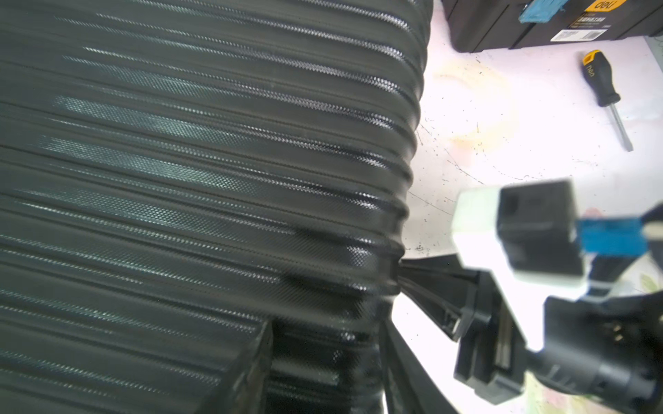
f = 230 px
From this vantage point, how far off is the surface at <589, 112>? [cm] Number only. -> 36.1
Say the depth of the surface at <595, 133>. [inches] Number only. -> 13.9
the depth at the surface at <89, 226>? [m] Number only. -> 0.098
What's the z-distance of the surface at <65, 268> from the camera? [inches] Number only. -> 3.9
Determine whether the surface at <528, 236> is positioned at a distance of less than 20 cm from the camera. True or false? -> True.
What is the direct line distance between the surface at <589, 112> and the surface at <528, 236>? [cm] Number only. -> 45.2
